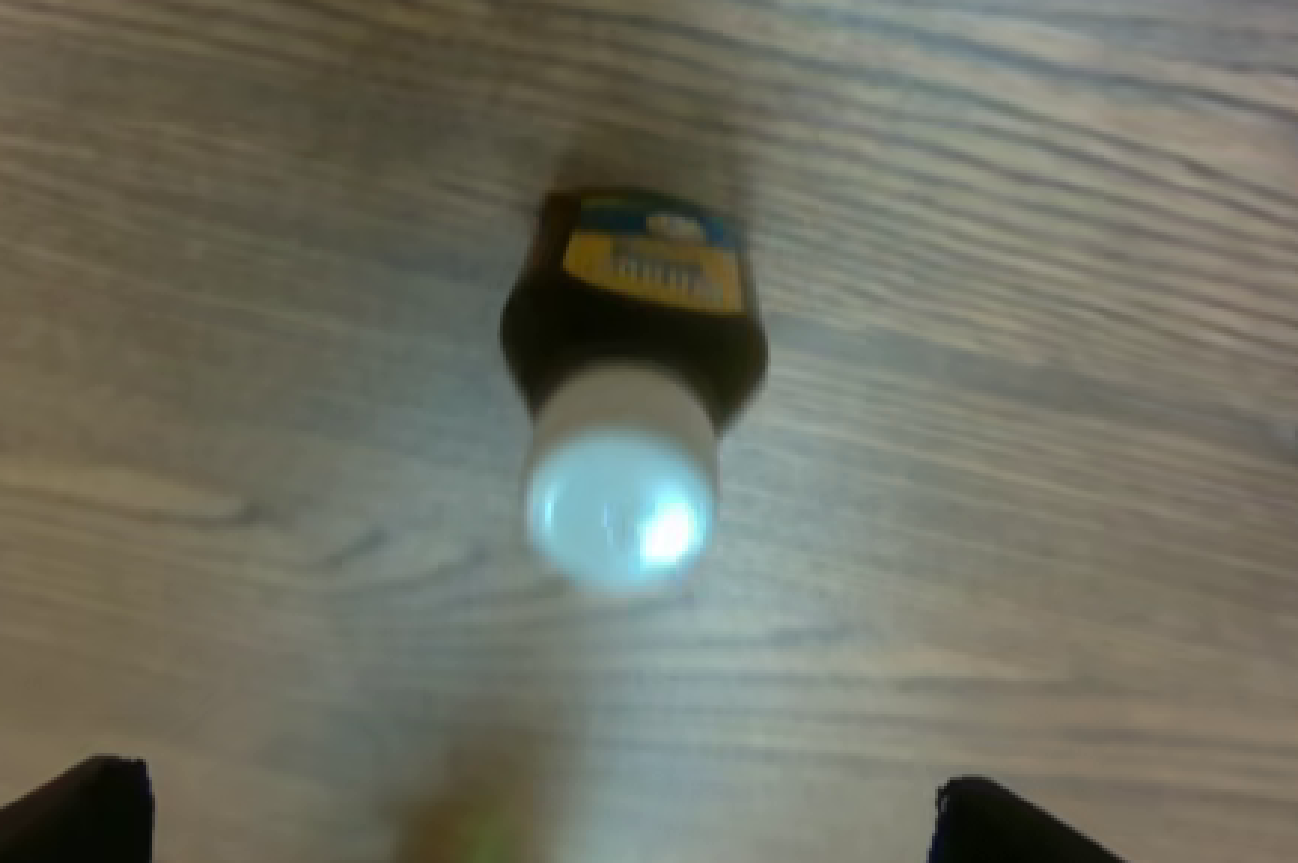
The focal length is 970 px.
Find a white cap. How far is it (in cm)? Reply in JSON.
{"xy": [623, 462], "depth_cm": 13.7}
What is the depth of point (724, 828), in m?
0.342
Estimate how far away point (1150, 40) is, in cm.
19.8
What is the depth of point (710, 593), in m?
0.288
